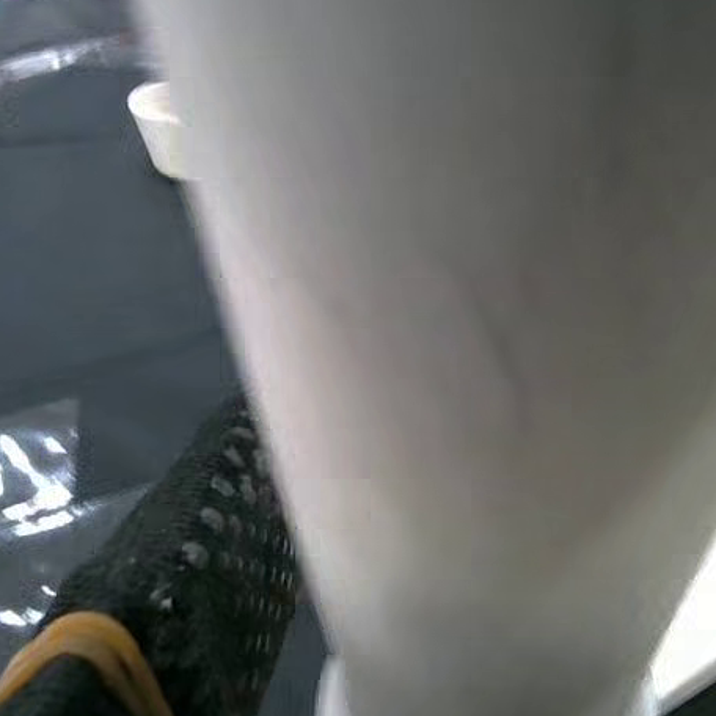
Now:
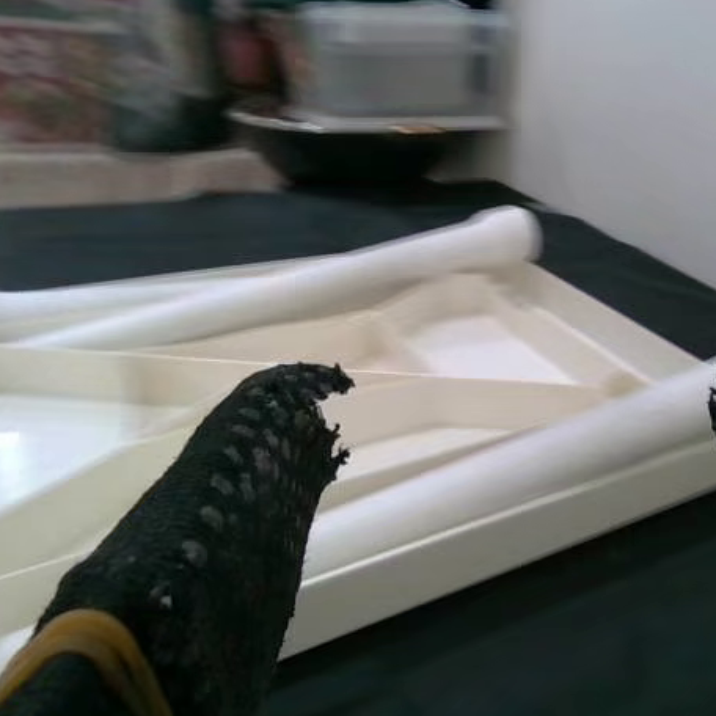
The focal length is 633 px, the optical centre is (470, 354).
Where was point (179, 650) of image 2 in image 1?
on the gripper
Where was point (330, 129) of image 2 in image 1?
out of view
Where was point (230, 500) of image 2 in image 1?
on the gripper
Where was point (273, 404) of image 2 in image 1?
on the gripper
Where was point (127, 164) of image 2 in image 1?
out of view
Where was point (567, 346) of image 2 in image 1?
out of view
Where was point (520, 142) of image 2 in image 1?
out of view
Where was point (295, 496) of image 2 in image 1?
on the gripper
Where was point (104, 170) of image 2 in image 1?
out of view
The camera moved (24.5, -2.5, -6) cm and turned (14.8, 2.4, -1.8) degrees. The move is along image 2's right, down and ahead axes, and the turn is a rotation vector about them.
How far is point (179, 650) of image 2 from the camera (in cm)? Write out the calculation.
Same point in image 1: it moves with the camera, so can't triangulate
Depth by eye ≈ 5.8 cm
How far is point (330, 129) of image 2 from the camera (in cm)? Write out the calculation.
Same point in image 1: out of view, so can't triangulate
Depth by eye ≈ 80.5 cm
